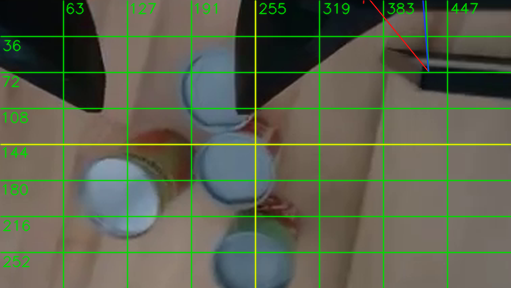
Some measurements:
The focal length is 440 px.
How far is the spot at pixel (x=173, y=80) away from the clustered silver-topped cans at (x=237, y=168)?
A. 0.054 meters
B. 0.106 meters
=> B
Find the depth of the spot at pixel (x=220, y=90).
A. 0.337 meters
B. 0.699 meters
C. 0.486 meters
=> A
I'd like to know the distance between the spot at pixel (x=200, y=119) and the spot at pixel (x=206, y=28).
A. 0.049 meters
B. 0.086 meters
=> B
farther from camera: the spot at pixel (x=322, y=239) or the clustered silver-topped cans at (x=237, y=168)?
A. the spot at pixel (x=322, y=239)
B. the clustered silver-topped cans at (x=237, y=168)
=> A
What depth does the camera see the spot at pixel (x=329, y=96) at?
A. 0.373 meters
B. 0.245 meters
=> A
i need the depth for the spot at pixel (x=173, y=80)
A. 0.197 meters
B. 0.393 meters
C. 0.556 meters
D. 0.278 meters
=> B
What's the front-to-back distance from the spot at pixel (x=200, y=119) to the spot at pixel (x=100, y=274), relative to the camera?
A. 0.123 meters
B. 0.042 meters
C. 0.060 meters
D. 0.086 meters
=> A
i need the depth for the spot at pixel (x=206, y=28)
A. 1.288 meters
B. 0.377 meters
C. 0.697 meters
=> B
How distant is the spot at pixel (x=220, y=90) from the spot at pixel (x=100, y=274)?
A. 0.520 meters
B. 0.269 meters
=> B
